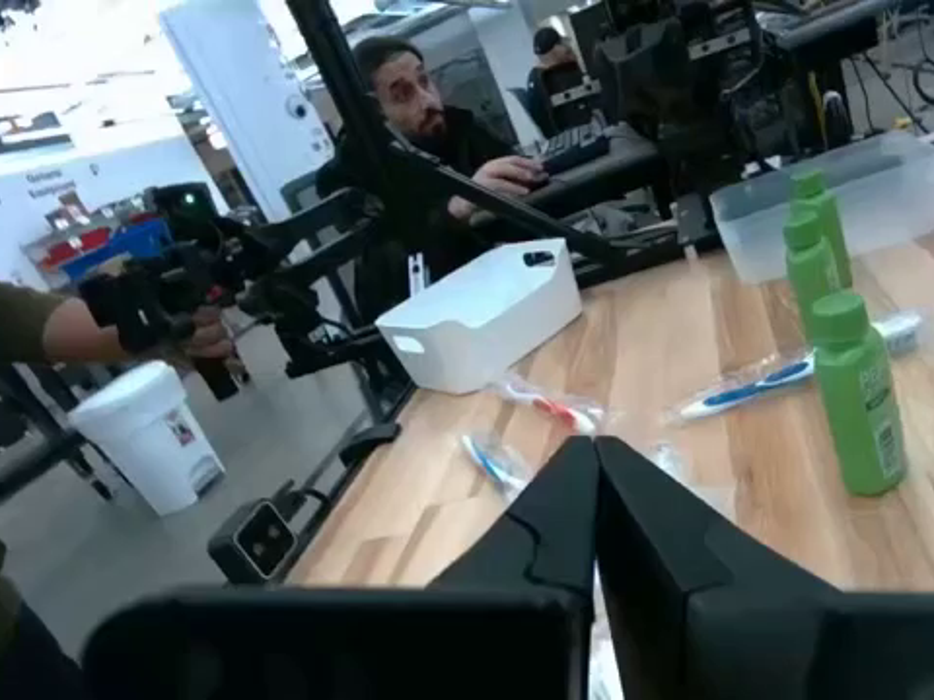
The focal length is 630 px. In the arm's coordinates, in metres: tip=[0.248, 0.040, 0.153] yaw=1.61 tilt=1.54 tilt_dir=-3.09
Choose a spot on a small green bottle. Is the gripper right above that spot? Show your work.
Small green bottle: pixel (808, 255)
Where the gripper would land: below the image
Error right in the image ≈ 0.130 m
Error up in the image ≈ 0.275 m
Image right, in the arm's axes = (cos(yaw), sin(yaw)) = (cos(1.61), sin(1.61)) = (-0.039, 0.999)
Image up, in the arm's axes = (-sin(yaw), cos(yaw)) = (-0.999, -0.039)
Move = error right × image right + error up × image up = 0.130 × (-0.039, 0.999) + 0.275 × (-0.999, -0.039) = (-0.280, 0.119) m
Goal = tip + move = (0.248, 0.040) + (-0.280, 0.119) = (-0.032, 0.159) m
Distance to move = √((-0.280)² + 0.119²) = 0.304 m
Lined up (within 0.02 m)? 0.304 ≥ 0.02, so no
